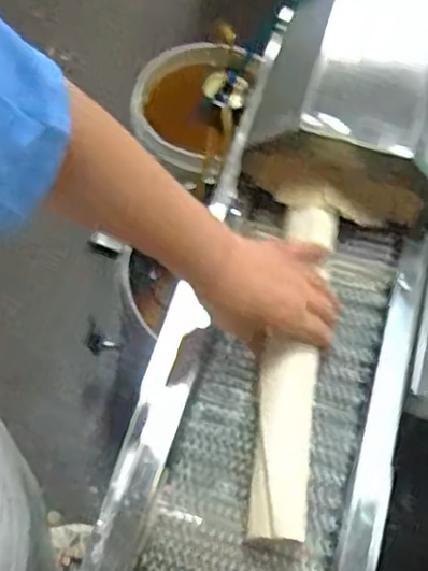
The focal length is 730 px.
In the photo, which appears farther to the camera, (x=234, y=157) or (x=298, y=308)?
(x=234, y=157)

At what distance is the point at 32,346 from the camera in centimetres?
135.8

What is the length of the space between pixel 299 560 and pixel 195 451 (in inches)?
4.90

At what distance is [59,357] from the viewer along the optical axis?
135.8 centimetres

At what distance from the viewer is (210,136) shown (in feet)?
3.28

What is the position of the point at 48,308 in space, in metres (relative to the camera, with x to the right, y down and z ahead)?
(-0.309, 0.042, 1.346)

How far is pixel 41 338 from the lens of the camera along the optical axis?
53.40 inches

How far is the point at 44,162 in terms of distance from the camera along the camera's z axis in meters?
0.41

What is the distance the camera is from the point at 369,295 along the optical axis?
714 mm

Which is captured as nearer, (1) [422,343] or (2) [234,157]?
(1) [422,343]

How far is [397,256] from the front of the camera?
28.63 inches

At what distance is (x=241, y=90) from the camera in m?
0.96

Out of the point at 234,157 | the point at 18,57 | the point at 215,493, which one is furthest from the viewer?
the point at 234,157

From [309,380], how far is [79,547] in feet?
2.35

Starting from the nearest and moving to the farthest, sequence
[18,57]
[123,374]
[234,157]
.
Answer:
1. [18,57]
2. [234,157]
3. [123,374]

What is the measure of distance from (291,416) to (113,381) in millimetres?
753

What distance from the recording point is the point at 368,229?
0.73 m

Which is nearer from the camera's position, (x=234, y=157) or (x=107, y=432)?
(x=234, y=157)

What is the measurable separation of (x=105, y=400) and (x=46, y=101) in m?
1.01

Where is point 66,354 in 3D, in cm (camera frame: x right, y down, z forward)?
(-27.8, 12.9, 135.4)

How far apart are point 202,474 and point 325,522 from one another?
11.0 cm

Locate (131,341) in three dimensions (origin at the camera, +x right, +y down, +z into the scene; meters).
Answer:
(-0.151, 0.103, 1.326)

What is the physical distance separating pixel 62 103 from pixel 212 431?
1.111 ft
